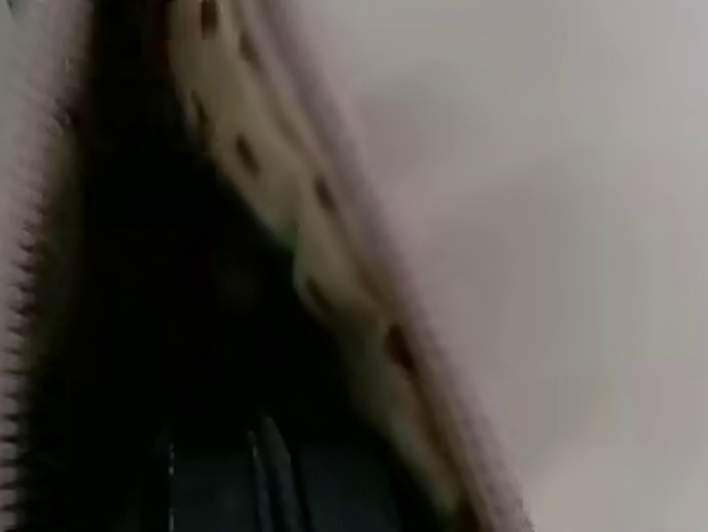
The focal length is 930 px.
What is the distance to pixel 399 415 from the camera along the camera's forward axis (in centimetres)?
7.9

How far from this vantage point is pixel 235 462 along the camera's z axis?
71 millimetres

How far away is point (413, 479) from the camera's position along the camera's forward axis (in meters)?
0.077

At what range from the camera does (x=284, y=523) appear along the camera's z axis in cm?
6.8
